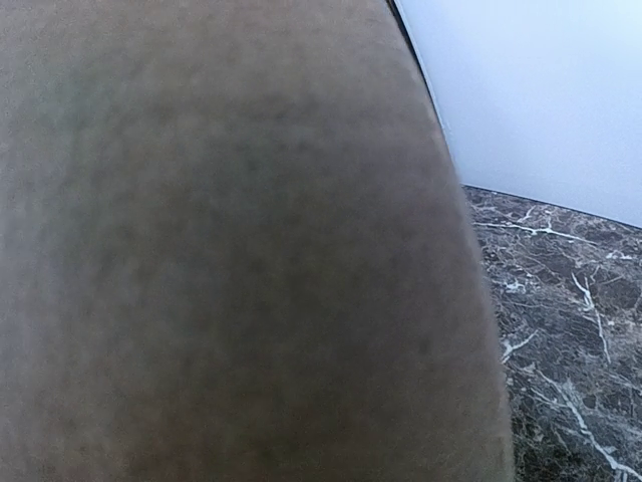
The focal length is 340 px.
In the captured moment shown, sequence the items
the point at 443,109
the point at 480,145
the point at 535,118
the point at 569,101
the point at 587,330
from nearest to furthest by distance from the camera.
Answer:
the point at 587,330
the point at 569,101
the point at 535,118
the point at 480,145
the point at 443,109

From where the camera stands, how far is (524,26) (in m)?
0.448

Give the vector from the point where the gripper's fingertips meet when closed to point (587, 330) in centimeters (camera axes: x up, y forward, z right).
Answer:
(-5.4, 21.7, 33.0)

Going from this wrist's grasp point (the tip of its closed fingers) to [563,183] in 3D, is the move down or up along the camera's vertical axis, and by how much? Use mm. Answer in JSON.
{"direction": "up", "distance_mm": 167}

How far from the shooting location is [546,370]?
302 mm

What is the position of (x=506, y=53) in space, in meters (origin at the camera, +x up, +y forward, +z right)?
(0.362, 0.520, 0.374)

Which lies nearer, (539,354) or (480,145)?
(539,354)

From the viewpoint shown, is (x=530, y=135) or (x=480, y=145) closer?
(x=530, y=135)

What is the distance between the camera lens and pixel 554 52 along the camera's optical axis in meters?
0.424

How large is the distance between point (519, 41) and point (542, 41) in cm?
5.1

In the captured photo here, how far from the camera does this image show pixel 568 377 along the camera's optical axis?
0.279 metres

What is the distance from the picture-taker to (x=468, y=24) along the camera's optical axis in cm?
55.8

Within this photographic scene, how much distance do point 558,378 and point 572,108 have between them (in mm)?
454

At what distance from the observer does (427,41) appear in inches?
27.29

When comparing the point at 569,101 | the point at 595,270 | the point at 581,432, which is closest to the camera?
the point at 581,432

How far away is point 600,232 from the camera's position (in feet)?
1.412

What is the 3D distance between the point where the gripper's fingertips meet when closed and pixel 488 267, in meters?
0.495

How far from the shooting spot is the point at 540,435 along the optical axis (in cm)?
24.5

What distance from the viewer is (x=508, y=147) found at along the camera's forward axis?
2.104 feet

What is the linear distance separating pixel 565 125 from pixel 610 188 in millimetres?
140

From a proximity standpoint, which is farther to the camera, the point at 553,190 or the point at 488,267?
the point at 553,190

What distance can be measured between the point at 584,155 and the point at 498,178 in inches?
9.91

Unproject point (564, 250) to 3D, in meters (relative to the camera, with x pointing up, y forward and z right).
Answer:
(-0.013, 0.444, 0.400)

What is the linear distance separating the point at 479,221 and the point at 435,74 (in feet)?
1.254

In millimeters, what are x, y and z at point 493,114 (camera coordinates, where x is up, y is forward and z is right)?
(274, 637, 391)

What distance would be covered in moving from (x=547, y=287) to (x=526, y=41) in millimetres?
433
